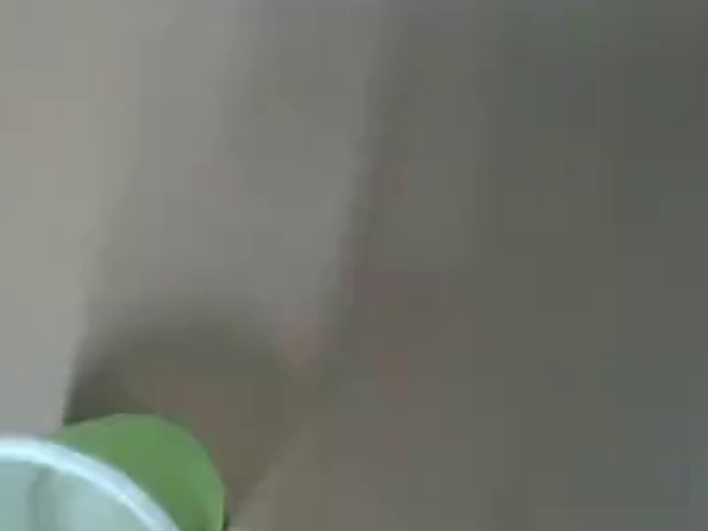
From where the picture was taken, the spot at pixel (0, 441) is about 132 mm away.
The camera's distance to the spot at pixel (654, 106) comes out to 215 mm.
Along the camera's viewing axis, the spot at pixel (312, 416) is 208 mm out.
The z-distance from the camera to the spot at pixel (542, 420) is 211 mm.
The z-distance from the camera to the spot at pixel (634, 386) is 212 mm.
